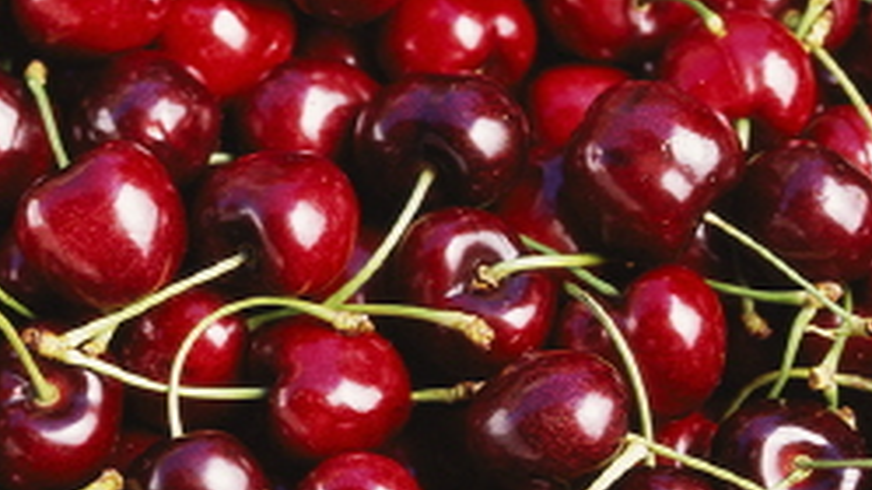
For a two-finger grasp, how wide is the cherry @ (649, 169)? 1.0 in
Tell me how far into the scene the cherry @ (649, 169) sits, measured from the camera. 19.2 in
